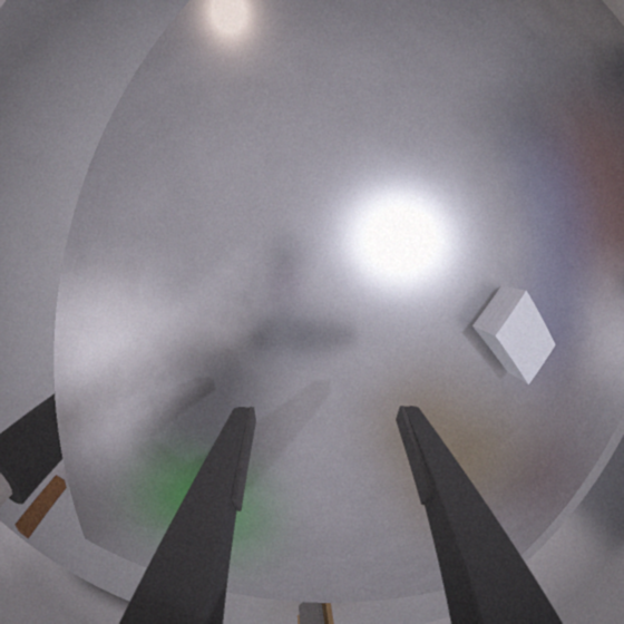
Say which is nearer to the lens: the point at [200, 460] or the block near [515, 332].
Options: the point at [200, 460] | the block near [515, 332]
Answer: the block near [515, 332]
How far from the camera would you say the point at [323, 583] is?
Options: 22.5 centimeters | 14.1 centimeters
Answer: 22.5 centimeters
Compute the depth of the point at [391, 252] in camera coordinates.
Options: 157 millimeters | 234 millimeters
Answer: 157 millimeters
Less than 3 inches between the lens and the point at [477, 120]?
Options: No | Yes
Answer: No
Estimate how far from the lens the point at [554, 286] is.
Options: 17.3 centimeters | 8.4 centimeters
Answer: 17.3 centimeters
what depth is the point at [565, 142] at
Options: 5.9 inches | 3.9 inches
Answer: 5.9 inches
